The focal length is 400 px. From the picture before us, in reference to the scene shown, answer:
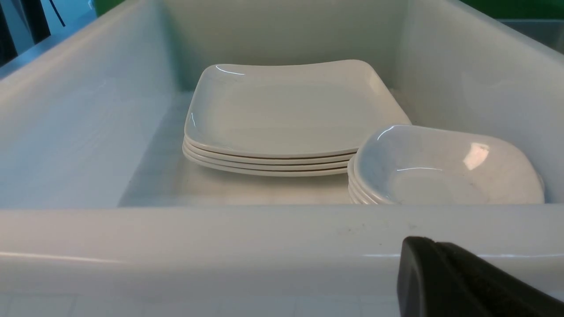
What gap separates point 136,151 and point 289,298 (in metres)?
0.360

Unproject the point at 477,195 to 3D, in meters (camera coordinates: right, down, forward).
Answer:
(0.139, 0.023, 0.287)

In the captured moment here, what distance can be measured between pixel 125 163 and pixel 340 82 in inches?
11.37

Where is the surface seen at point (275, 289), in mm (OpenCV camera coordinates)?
(-3, 40, 128)

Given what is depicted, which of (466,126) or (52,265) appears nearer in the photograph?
(52,265)

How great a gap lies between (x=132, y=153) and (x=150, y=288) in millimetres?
338

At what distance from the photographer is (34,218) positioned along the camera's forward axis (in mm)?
145

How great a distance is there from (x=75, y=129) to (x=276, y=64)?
1.075 ft

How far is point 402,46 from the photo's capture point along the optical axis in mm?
557

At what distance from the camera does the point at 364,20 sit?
552 millimetres

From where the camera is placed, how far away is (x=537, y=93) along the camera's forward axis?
0.289 meters

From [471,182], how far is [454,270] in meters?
0.246

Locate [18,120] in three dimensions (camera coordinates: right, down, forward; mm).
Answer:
(-175, -28, 264)

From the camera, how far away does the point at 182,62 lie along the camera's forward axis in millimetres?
584

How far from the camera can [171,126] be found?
1.673ft

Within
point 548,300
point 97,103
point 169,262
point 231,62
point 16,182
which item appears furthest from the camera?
point 231,62

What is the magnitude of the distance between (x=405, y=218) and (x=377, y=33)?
1.551 ft

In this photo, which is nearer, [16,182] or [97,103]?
[16,182]

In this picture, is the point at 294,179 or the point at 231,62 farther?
the point at 231,62

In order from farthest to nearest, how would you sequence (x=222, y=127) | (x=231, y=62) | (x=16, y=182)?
(x=231, y=62), (x=222, y=127), (x=16, y=182)

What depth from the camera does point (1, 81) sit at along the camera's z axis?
0.275 meters

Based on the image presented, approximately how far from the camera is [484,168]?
303 mm

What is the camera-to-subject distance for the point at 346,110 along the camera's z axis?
47.5cm
